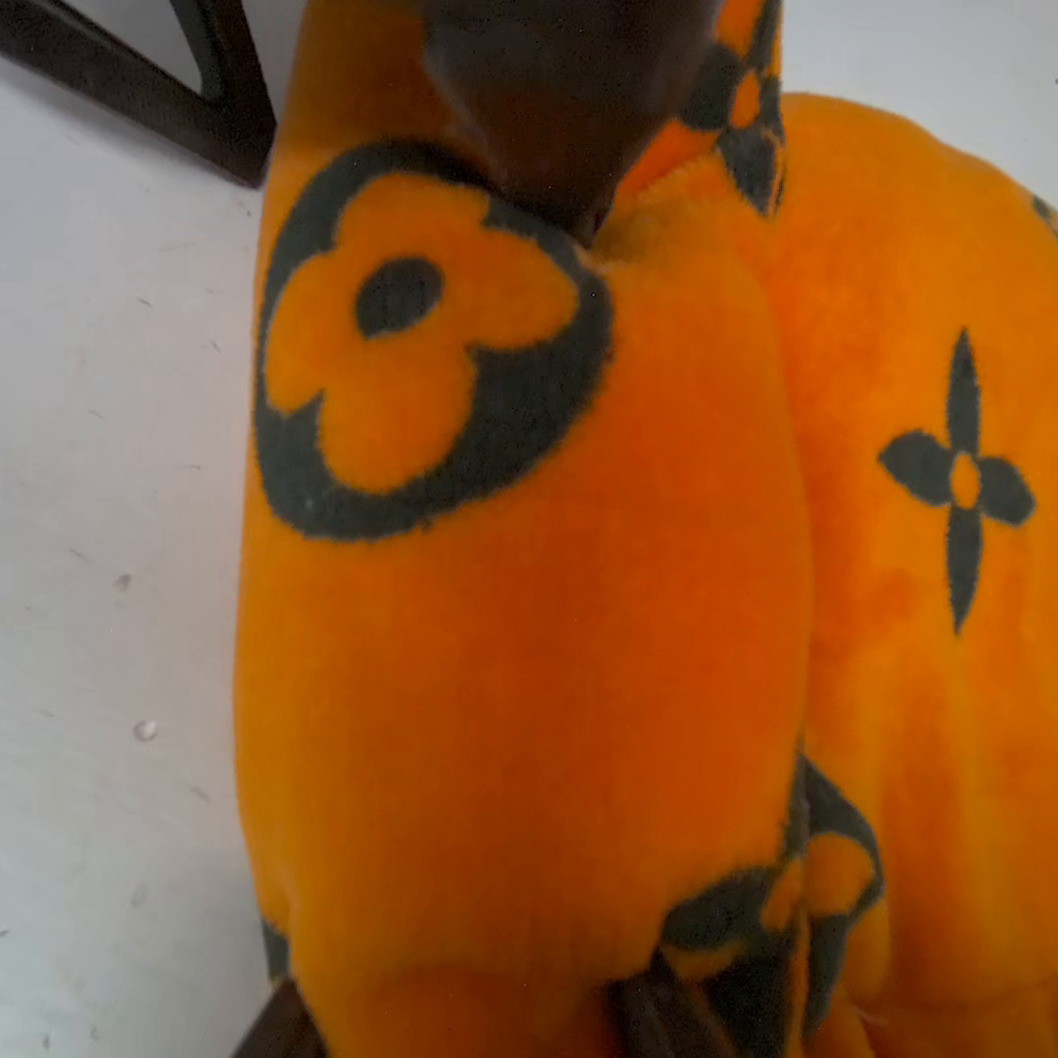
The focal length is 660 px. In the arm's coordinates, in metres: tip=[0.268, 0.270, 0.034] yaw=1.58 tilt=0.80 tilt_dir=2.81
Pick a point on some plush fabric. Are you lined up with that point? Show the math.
Plush fabric: at (1022, 829)
Spot straight below the gripper: (424, 920)
Offset right in the image ~ 0.118 m
Offset up in the image ~ 0.016 m
Image right, in the arm's axes = (cos(yaw), sin(yaw)) = (cos(1.58), sin(1.58)) = (-0.009, 1.000)
Image up, in the arm's axes = (-sin(yaw), cos(yaw)) = (-1.000, -0.009)
Move = offset right * image right + offset up * image up = 0.118 * (-0.009, 1.000) + 0.016 * (-1.000, -0.009) = (-0.017, 0.118) m
New position = tip + move = (0.268, 0.270) + (-0.017, 0.118) = (0.251, 0.388) m
Length of the move = sqrt((-0.017)**2 + 0.118**2) = 0.119 m
Lined up (within 0.02 m)? 0.119 >= 0.02, so no
